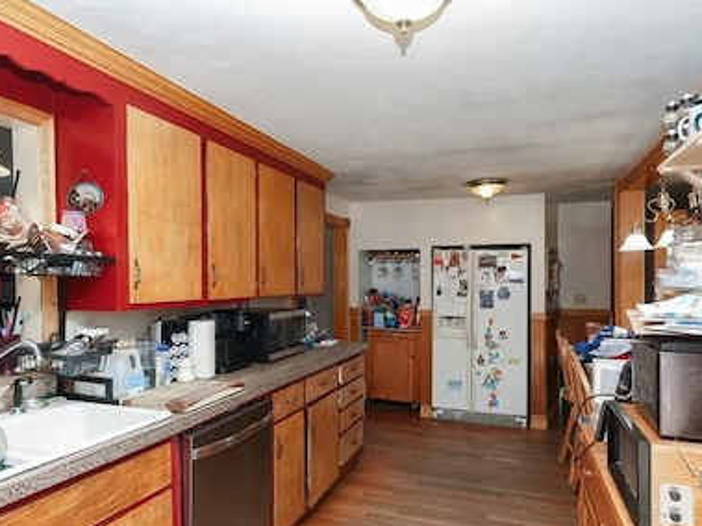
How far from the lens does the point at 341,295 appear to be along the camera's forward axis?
216 inches

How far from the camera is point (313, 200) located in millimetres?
3797

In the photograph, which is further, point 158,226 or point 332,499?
point 332,499

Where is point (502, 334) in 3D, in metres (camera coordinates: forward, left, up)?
(4.84, -1.46, -0.71)

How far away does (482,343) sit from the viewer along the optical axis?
4.90 metres

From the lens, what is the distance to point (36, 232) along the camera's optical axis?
172 centimetres

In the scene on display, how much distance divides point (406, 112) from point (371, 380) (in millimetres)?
3520

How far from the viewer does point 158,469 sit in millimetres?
1649

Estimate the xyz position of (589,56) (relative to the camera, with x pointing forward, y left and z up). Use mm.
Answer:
(1979, -889, 761)

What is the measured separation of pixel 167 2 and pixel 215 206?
1152 millimetres

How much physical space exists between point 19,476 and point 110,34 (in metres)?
1.45

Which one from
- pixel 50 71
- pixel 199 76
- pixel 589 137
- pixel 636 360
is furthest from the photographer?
pixel 589 137

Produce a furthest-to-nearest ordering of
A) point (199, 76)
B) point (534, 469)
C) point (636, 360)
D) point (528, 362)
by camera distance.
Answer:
point (528, 362) > point (534, 469) > point (199, 76) > point (636, 360)

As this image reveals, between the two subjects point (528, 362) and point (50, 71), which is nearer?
point (50, 71)

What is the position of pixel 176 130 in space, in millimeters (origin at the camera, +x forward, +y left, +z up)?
(2326, 807, 598)

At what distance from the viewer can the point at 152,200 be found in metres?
2.17

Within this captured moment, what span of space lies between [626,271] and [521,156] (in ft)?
3.81

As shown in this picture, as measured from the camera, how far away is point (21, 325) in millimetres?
1932

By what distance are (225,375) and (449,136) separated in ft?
6.09

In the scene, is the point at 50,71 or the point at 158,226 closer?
the point at 50,71

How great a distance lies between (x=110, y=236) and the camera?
1992mm

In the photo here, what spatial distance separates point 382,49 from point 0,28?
123cm

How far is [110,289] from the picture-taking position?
6.51 ft
